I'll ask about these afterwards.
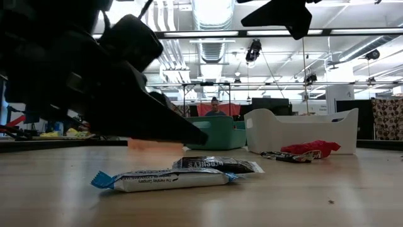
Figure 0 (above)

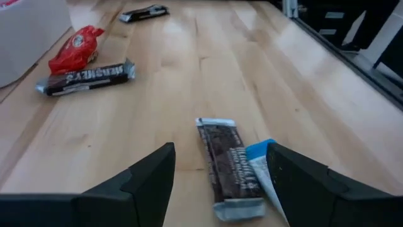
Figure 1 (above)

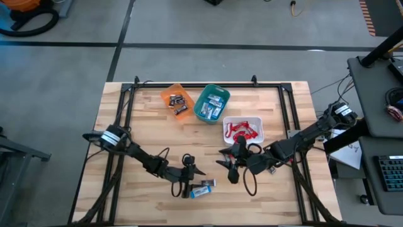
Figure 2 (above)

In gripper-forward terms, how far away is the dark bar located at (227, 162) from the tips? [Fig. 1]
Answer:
0.5 in.
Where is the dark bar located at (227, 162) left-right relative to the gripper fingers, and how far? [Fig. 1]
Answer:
0.2 in right.
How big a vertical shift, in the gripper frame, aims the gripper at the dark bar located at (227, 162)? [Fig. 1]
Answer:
0.6 in down.
